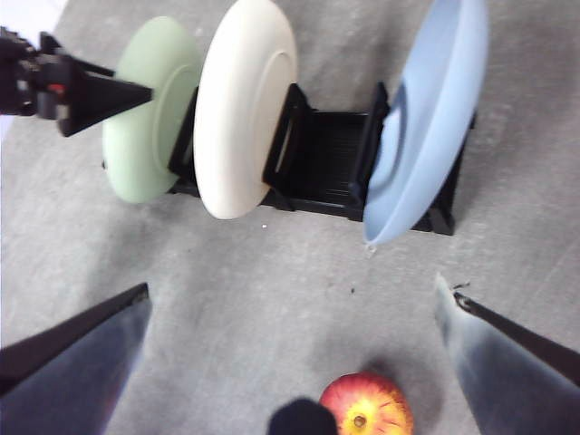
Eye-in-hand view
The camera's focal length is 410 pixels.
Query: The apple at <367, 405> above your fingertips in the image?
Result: No.
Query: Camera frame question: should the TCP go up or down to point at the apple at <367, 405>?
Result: Go down to aim at the apple at <367, 405>.
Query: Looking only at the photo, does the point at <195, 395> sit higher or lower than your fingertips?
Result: The point at <195, 395> is lower in the photo.
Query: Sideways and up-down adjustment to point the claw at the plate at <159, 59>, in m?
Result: Adjust 0.130 m left and 0.070 m up.
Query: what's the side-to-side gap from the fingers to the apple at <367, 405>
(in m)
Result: Maybe 0.051 m right.
